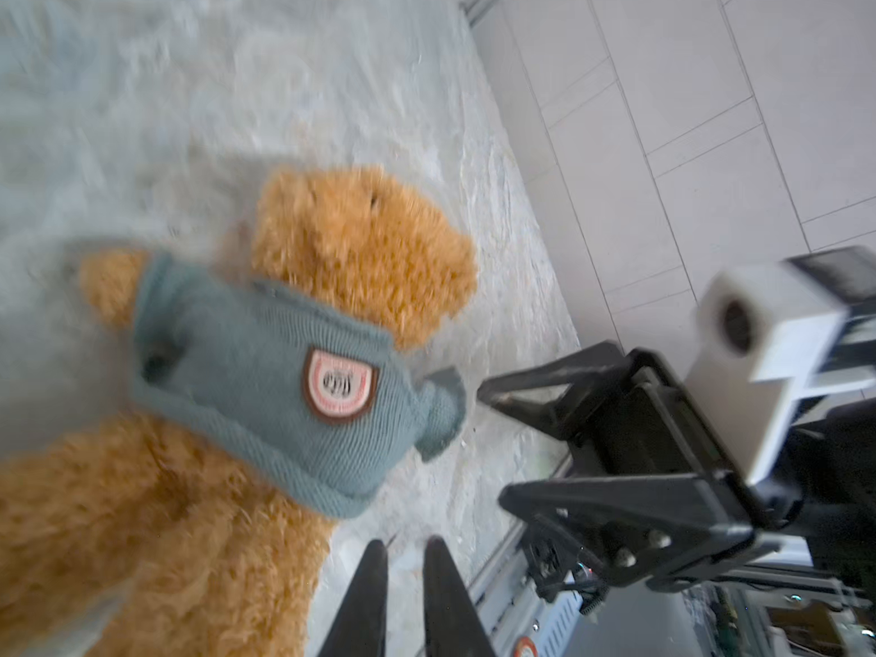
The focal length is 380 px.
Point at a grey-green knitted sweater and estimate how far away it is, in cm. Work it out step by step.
Pixel: (258, 385)
Opposite edges: (246, 462), (325, 305)
Size in the image = √((325 − 246)² + (462 − 305)²) = 176 px
Actual size ≈ 7.5 cm
Depth = focal length × actual size / size in the image = 380 × 7.5 / 176 = 16.2 cm
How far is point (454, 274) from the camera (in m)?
0.228
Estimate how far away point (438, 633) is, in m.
0.063
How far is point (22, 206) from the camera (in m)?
0.190
